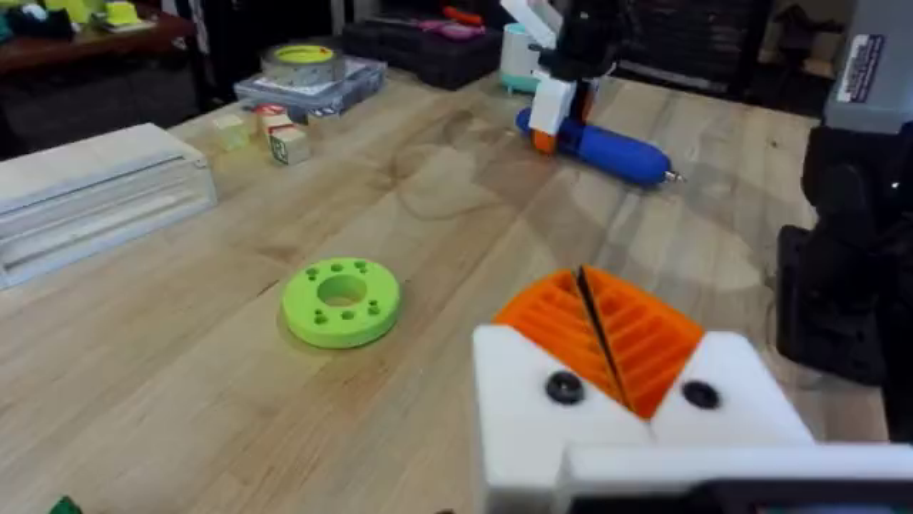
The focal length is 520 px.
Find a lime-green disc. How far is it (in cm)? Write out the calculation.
Pixel: (340, 297)
Opposite edges: (283, 303), (398, 303)
Apparent size = 398 - 283 = 115 px
True size ≈ 8.5 cm
Distance = focal length × true size / apparent size = 520 × 8.5 / 115 = 38.4 cm
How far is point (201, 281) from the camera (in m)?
0.425
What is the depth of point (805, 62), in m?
1.869
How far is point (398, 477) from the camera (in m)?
0.302
